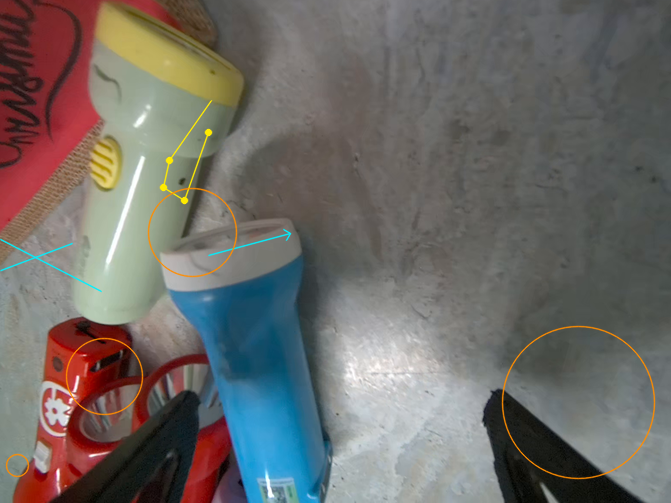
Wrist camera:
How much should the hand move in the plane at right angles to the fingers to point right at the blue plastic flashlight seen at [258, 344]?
2.5 centimeters left, 1.7 centimeters up
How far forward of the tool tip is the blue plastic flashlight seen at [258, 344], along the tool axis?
0.8 centimeters
